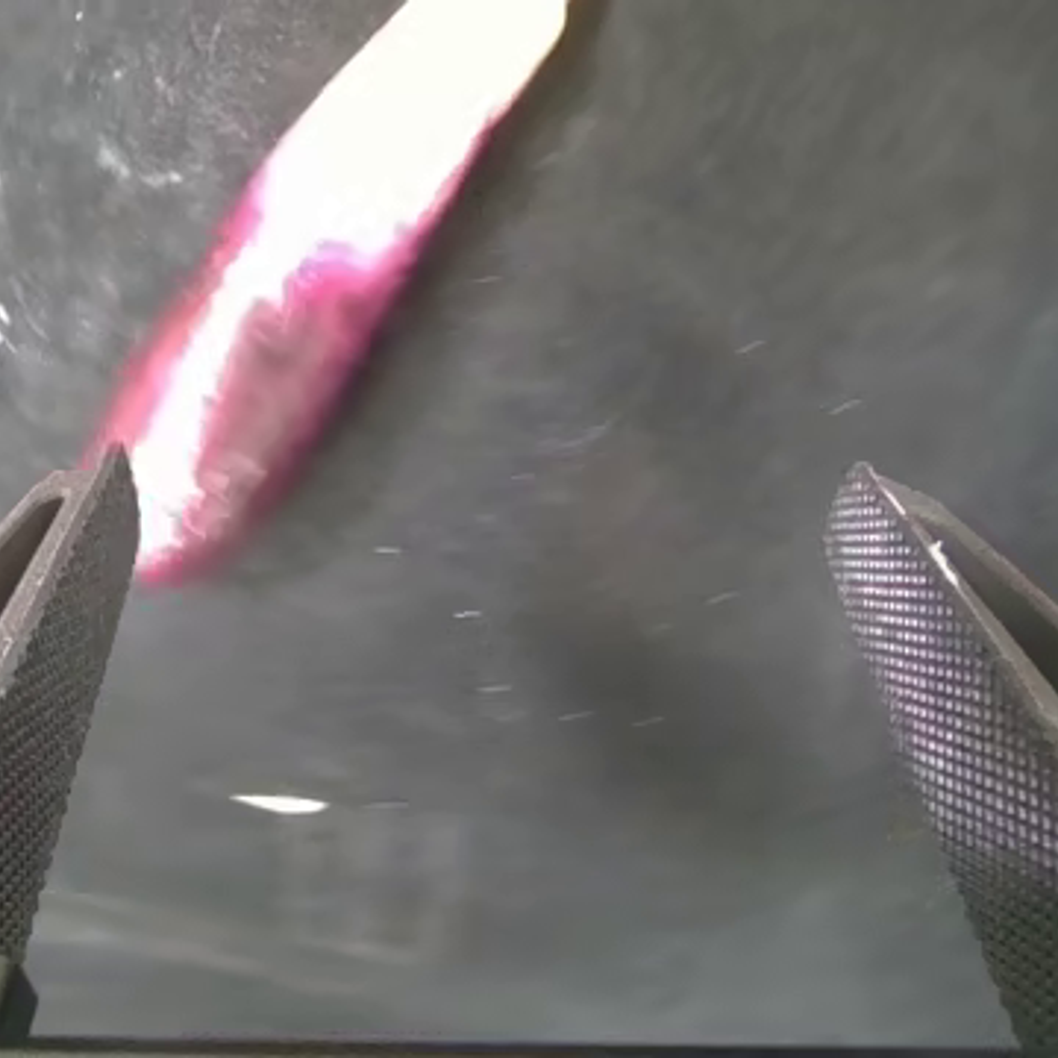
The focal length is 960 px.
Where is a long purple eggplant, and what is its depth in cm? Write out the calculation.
Position in the image: (230, 383)
Edges: (232, 213), (383, 310)
Size in pixels = √((383 − 232)² + (310 − 213)²) = 179 px
Actual size ≈ 3.6 cm
Depth = focal length × actual size / size in pixels = 960 × 3.6 / 179 = 19.3 cm
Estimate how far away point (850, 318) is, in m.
0.197
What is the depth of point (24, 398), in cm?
24.6
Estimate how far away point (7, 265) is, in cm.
23.5
